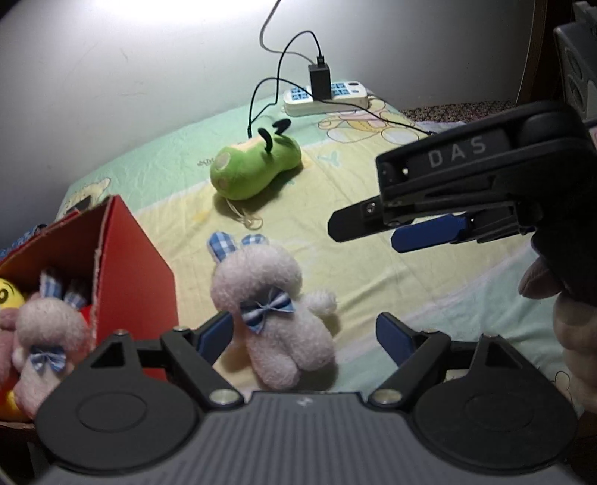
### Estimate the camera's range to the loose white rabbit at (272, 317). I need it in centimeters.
That's 20.6 cm.

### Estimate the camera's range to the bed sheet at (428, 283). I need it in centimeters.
That's 25.9 cm.

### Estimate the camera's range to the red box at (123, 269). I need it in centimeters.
That's 17.5 cm.

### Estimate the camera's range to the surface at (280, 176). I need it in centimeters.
That's 38.1 cm.

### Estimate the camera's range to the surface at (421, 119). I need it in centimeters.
That's 70.2 cm.

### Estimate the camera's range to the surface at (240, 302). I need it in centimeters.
That's 20.4 cm.

